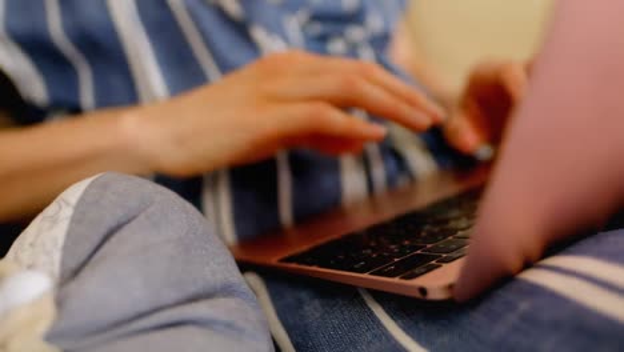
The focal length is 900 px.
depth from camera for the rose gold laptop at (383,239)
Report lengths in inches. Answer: 24.1 inches
